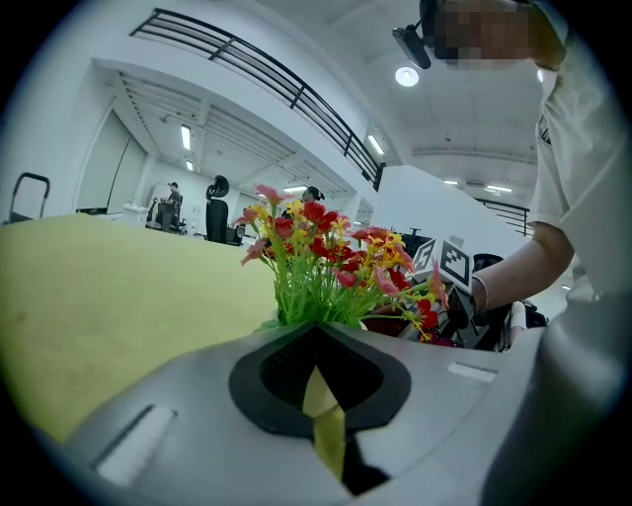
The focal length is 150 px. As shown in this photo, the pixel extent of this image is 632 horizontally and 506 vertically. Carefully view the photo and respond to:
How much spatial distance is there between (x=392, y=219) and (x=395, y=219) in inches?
3.10

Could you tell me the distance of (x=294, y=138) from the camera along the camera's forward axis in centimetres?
206.2

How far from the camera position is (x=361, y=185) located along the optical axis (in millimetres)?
3437

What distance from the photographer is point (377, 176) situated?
413.4 centimetres

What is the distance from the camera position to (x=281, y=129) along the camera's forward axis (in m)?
1.886

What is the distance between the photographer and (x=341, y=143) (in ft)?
9.598

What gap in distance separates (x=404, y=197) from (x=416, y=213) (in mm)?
581

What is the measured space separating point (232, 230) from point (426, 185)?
7332 mm

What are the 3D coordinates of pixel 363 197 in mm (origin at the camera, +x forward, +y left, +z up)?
(3623, -1248, 1349)

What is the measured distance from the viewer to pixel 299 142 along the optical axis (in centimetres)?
213.6

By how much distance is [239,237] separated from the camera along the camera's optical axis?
5.949 m

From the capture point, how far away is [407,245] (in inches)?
115.81

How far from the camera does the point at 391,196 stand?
369.1cm

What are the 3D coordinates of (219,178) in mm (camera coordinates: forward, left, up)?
(1001, 758, 565)

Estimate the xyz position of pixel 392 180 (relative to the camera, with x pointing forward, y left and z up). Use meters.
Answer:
(3.744, -2.191, 1.967)
